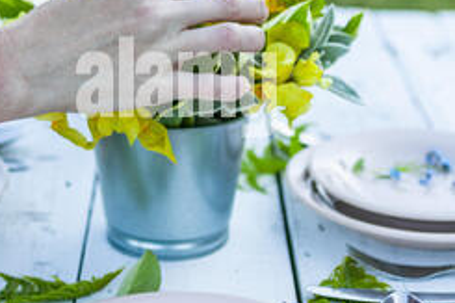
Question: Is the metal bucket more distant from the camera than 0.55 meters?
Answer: Yes.

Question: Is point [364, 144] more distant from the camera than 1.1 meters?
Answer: Yes.

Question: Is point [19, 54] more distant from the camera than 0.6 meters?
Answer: Yes.

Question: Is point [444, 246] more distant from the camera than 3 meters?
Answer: No.

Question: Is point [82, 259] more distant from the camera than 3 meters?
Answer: No.

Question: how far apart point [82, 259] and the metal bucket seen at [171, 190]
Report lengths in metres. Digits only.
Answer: 0.10

